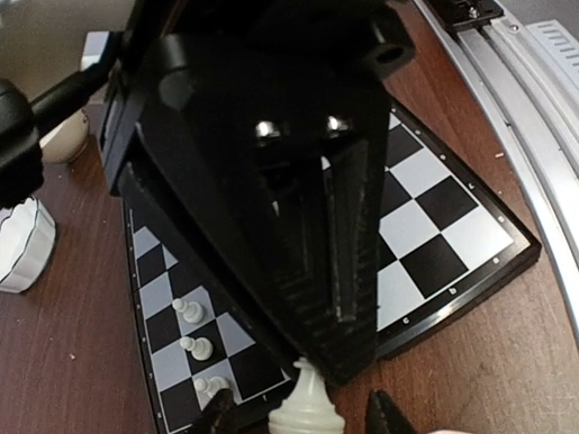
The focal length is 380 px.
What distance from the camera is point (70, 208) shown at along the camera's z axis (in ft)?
1.523

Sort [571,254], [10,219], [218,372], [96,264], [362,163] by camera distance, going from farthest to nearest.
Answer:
1. [10,219]
2. [96,264]
3. [218,372]
4. [571,254]
5. [362,163]

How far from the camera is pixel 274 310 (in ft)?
0.278

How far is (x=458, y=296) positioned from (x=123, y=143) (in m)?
0.185

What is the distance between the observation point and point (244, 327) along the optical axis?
10.1 centimetres

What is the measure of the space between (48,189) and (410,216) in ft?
1.849

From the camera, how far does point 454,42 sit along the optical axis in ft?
1.069

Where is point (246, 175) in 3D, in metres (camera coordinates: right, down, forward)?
(-0.008, -0.008, 0.074)

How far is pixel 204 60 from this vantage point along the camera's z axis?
0.069 meters

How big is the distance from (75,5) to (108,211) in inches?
15.25

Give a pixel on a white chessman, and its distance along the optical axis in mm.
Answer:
(308,412), 85 mm

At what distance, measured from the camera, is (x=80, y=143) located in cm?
52.3

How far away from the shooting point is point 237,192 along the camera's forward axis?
74 millimetres

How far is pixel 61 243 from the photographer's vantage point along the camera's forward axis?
43.0 centimetres

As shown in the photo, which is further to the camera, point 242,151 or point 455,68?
point 455,68

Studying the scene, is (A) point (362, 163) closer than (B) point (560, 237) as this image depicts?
Yes

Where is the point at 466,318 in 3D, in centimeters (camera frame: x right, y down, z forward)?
(10.4, 6.1, 20.2)

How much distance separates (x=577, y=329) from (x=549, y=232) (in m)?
0.066
